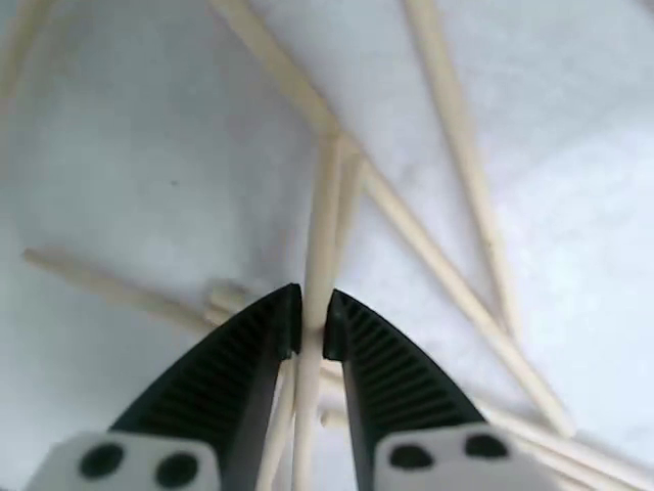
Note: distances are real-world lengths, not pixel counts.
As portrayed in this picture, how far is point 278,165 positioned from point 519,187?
62mm

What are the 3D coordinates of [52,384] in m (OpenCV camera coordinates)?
(-0.093, 0.045, 0.150)

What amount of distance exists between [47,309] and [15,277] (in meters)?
0.013

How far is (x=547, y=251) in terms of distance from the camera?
4.86 inches

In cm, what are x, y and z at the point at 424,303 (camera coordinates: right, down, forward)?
(2.5, 1.6, 13.2)

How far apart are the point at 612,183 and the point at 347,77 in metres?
0.071

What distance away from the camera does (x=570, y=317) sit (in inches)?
5.14

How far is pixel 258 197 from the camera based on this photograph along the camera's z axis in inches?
4.86

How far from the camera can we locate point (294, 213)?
124mm

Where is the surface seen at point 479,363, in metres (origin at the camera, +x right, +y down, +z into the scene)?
(0.042, 0.035, 0.138)

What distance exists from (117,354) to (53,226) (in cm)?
4.3

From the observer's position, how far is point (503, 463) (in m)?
0.073

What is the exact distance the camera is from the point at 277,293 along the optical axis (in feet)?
0.406

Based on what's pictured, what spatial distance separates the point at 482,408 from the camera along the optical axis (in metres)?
0.142

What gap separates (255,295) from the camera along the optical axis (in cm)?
13.4

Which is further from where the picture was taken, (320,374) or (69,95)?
(320,374)

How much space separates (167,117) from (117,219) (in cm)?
3.3

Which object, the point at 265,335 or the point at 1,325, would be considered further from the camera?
the point at 1,325

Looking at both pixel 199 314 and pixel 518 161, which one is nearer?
pixel 518 161

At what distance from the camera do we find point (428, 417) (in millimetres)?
86
